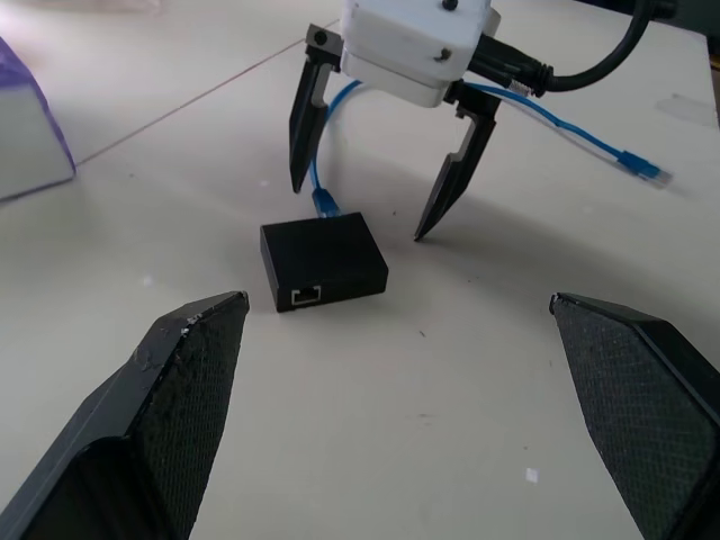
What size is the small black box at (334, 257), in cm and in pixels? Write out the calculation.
True size ≈ 5.4 cm
Opposite edges: (267, 270), (379, 249)
Apparent size = √((379 − 267)² + (270 − 249)²) = 114 px
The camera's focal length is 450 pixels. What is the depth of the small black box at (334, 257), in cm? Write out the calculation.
Depth = focal length × true size ÷ apparent size = 450 × 5.4 ÷ 114 = 21.3 cm
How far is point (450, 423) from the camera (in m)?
0.172
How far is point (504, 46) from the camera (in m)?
0.169
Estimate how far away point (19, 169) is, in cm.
21.9
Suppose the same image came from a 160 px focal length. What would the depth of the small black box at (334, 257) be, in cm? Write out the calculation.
Depth = focal length × true size ÷ apparent size = 160 × 5.4 ÷ 114 = 7.6 cm
